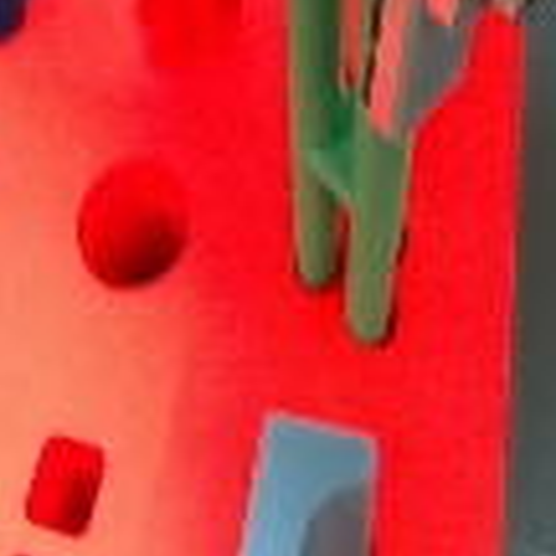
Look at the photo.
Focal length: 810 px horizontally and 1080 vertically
Depth reading at the spot at (460, 388)? Answer in mm. It's about 222 mm away.
How far off is the spot at (146, 187) from whoever took this picture? Answer in mm. The camera is 263 mm from the spot at (146, 187).
How far does the spot at (182, 187) lie from the point of view of this shot? Answer in mm. About 254 mm from the camera.
Which object, the spot at (218, 393) or the spot at (198, 84), has more distance to the camera? Looks like the spot at (198, 84).
